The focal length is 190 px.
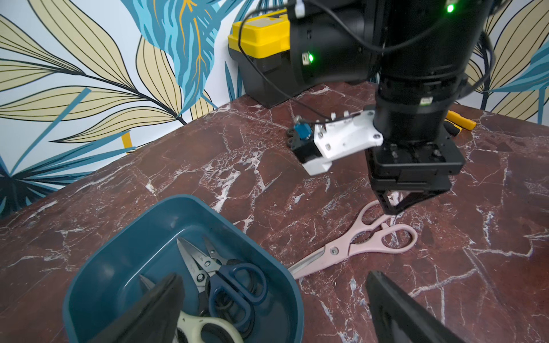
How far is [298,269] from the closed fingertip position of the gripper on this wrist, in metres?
0.18

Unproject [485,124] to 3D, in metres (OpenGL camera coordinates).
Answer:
(0.446, 0.090, -0.404)

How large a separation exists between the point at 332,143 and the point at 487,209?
0.28m

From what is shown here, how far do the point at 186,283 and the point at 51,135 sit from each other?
0.43 meters

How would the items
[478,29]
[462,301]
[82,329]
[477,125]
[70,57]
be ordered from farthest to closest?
1. [477,125]
2. [70,57]
3. [462,301]
4. [82,329]
5. [478,29]

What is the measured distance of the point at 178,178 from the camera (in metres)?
0.40

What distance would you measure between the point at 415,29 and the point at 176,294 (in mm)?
200

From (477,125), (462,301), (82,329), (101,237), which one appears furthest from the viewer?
(477,125)

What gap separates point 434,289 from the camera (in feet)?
0.74

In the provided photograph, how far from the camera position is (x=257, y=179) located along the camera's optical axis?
37.5cm

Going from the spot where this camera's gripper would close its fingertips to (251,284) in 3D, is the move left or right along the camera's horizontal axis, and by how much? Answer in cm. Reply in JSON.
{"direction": "left", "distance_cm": 2.8}

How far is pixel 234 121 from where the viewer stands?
53.1cm

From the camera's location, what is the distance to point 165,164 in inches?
17.25

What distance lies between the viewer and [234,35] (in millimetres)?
507

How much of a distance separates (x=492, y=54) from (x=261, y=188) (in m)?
0.58

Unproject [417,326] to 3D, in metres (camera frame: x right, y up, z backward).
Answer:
(0.046, -0.047, -0.062)

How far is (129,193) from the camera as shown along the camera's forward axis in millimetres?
390

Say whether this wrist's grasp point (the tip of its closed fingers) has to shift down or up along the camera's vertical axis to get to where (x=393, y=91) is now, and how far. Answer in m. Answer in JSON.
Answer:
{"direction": "up", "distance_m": 0.111}

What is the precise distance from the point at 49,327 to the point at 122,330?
0.34 meters

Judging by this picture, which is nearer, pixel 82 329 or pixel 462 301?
pixel 82 329

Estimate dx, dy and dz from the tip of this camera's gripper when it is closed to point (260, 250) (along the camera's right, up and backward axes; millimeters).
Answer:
(-15, -33, -119)

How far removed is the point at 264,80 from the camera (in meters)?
0.49

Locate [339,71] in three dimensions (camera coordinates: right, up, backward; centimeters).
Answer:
(5.2, 7.4, -15.2)

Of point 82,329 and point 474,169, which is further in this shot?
point 474,169

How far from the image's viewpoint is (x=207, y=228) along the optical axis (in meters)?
0.30

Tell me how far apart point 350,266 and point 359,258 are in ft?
0.06

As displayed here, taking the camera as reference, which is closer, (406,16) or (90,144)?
(406,16)
